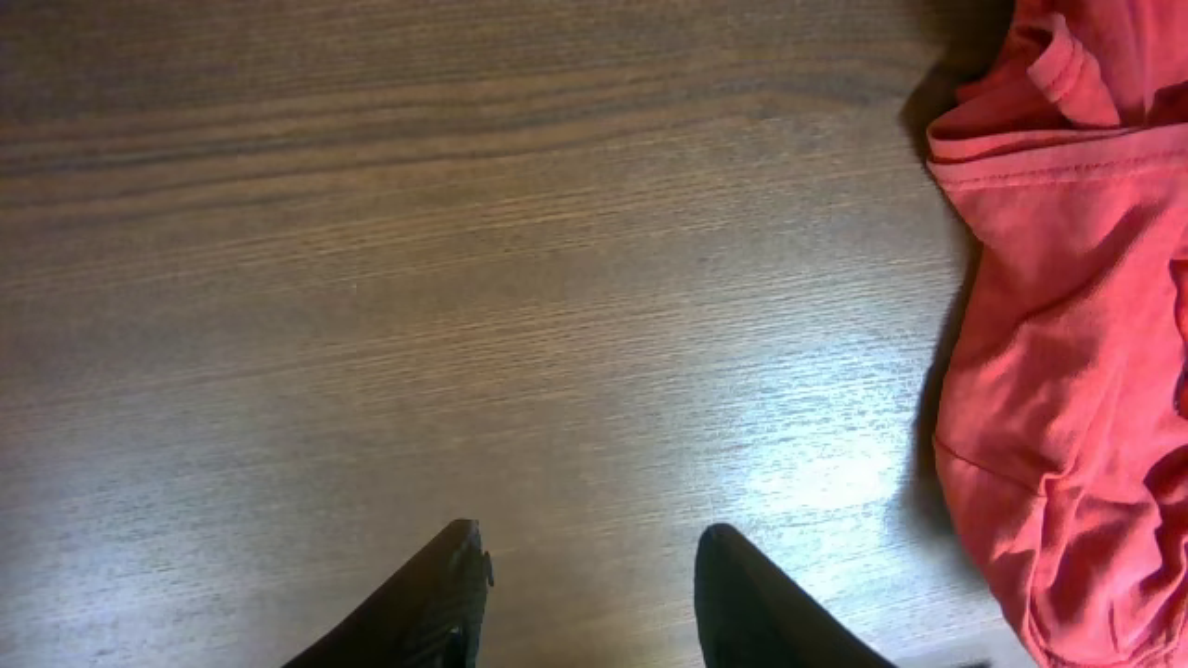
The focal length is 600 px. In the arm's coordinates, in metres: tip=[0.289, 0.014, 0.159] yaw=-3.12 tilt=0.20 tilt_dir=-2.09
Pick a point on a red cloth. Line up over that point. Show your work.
Red cloth: pixel (1062, 138)
Going straight down, the gripper lands at: (548, 313)
Error right in the picture: about 0.183 m
Error up in the picture: about 0.072 m
Picture right, in the arm's axes = (cos(yaw), sin(yaw)) = (cos(-3.12), sin(-3.12)) = (-1.000, -0.022)
Picture up, in the arm's axes = (-sin(yaw), cos(yaw)) = (0.022, -1.000)
Move = error right * picture right + error up * picture up = 0.183 * (-1.000, -0.022) + 0.072 * (0.022, -1.000) = (-0.181, -0.076) m
Target = tip + move = (0.289, 0.014) + (-0.181, -0.076) = (0.108, -0.062) m
Distance to move = sqrt((-0.181)^2 + (-0.076)^2) = 0.196 m
Lined up before the move (within 0.02 m)? 0.196 >= 0.02, so no
